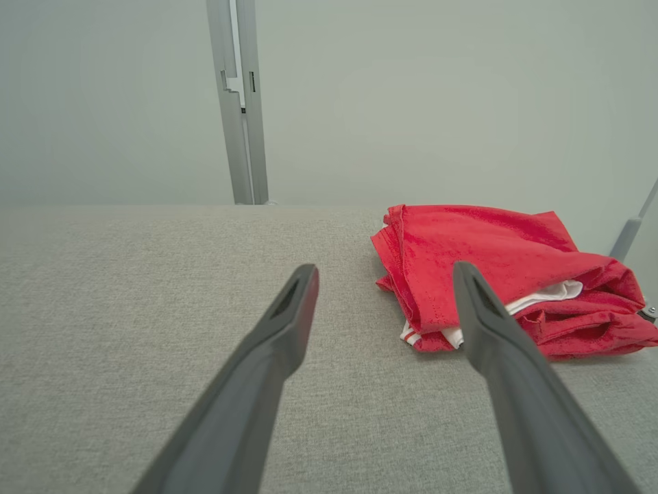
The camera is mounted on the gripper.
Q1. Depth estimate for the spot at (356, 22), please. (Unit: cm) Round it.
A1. approx. 60 centimeters

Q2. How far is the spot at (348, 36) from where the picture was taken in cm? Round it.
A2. approx. 61 centimeters

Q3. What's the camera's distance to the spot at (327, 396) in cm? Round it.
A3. approx. 22 centimeters

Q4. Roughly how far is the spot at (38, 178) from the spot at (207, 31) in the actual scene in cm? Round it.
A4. approx. 45 centimeters

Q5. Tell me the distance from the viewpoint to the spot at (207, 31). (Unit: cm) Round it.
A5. approx. 60 centimeters

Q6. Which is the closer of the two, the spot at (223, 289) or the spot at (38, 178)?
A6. the spot at (223, 289)

